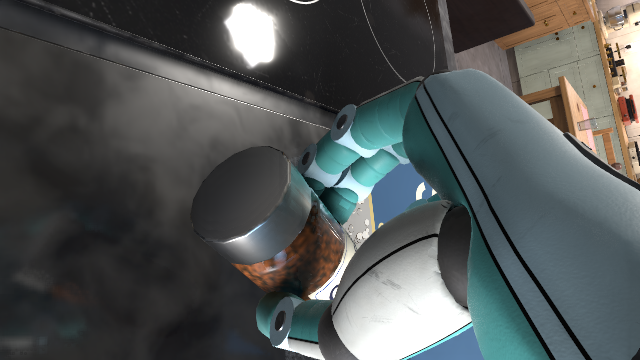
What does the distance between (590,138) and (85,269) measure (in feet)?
11.967

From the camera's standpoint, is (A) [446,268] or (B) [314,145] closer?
(A) [446,268]

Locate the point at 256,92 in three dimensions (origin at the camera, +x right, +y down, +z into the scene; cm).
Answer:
(-4.3, -5.9, 31.5)

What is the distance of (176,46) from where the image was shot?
10.22 inches

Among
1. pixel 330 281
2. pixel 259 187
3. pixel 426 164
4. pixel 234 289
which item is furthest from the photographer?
pixel 234 289

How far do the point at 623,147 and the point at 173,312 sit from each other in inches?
193.65

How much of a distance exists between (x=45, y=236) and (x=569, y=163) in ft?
0.617

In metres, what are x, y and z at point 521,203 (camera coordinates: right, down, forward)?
(0.036, 0.004, 0.084)

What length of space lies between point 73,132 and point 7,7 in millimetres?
58

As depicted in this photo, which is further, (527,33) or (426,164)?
(527,33)

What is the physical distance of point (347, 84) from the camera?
401 millimetres

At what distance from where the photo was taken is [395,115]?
15.0cm

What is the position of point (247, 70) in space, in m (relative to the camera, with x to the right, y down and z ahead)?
(-0.047, -0.071, 0.303)

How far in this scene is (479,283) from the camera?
0.277ft

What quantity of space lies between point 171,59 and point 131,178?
0.255 feet

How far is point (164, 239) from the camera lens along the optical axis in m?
0.232

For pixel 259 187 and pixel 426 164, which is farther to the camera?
pixel 259 187

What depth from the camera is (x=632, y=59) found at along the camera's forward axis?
15.716ft

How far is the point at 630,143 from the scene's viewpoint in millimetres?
4391

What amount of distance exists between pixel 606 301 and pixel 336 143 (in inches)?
4.81

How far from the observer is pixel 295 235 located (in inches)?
6.35

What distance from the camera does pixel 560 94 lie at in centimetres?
281.7

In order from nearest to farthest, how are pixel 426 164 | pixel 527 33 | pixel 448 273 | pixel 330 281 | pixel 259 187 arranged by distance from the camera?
pixel 448 273
pixel 426 164
pixel 259 187
pixel 330 281
pixel 527 33
